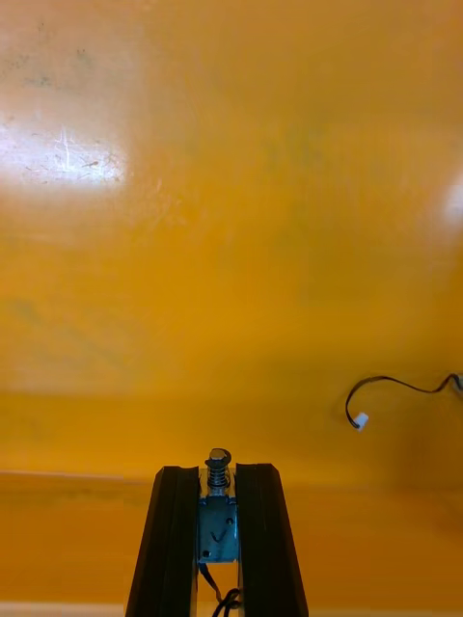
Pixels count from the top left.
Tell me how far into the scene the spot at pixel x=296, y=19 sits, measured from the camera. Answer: 15.2 cm
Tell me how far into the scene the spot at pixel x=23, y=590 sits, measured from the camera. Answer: 15.7 cm
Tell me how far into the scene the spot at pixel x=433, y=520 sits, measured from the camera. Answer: 20.6 cm
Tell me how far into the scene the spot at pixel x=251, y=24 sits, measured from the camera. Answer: 15.2 cm
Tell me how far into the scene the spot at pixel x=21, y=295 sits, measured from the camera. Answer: 18.1 cm
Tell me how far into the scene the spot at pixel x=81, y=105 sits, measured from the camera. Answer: 15.8 cm
